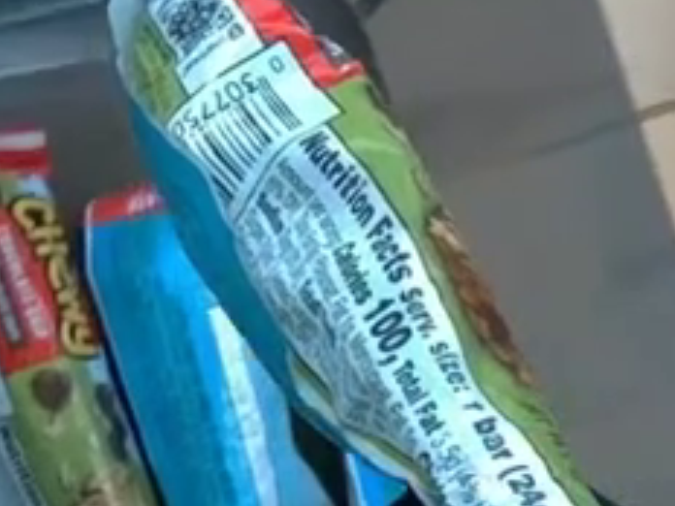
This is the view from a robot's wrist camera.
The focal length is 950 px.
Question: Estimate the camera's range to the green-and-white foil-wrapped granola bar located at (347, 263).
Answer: 101 mm

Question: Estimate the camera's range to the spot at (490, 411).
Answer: 88 mm

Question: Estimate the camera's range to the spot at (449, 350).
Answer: 92 mm

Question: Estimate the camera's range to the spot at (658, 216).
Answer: 265 mm

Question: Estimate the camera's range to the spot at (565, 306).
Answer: 252 mm

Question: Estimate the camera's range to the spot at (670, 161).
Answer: 269 mm

